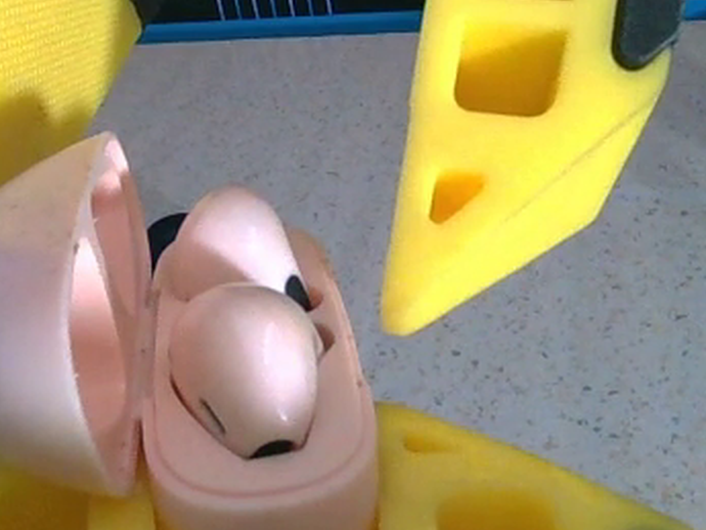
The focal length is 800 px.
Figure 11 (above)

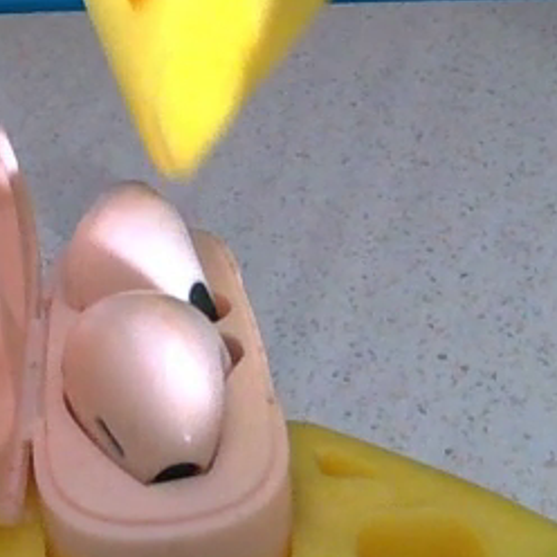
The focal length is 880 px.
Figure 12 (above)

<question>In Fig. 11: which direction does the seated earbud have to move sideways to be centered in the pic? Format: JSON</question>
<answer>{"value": "right"}</answer>
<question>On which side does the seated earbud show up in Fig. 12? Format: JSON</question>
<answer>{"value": "left"}</answer>
